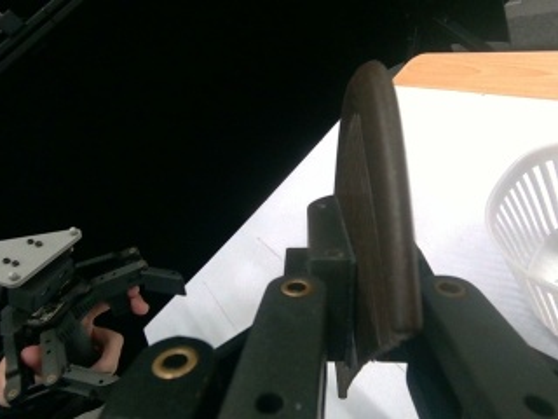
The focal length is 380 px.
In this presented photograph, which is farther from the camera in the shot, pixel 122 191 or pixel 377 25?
pixel 377 25

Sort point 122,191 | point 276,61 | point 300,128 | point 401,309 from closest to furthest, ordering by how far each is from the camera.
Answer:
point 401,309, point 122,191, point 276,61, point 300,128

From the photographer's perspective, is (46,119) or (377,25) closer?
(46,119)

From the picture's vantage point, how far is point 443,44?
4.493 ft

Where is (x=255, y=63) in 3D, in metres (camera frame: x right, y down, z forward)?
(-0.069, -0.443, 1.163)

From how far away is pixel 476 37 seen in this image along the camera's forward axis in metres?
1.263

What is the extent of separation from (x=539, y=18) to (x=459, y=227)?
59.68 inches

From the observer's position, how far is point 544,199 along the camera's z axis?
0.247m

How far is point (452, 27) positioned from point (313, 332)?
1.522 m

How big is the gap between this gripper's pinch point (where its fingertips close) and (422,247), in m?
0.267

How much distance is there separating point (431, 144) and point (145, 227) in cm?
95.1

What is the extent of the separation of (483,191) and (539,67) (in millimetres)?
205

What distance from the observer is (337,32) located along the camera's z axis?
125.9 cm

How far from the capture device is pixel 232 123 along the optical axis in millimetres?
1189

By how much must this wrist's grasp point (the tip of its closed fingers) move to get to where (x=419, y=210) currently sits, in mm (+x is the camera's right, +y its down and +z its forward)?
(125, -5, 267)

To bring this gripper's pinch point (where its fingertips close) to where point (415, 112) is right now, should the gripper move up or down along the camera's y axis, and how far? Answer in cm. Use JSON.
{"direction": "up", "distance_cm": 13.2}

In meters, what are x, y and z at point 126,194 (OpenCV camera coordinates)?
(-0.429, -0.042, 1.116)

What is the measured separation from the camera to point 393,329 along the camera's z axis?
0.063 metres

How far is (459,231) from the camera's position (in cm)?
33.4

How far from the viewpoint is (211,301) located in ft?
1.637

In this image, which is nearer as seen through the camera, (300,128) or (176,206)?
(176,206)

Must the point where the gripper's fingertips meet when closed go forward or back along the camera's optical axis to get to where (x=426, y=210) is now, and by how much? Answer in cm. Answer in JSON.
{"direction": "forward", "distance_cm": 26.1}

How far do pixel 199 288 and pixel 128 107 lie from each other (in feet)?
2.292

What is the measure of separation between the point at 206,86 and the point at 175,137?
172mm

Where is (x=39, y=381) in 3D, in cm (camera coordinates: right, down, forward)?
(-16.7, 12.0, 28.0)

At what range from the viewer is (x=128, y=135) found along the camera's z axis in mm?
1066

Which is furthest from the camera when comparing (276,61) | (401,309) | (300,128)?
(300,128)
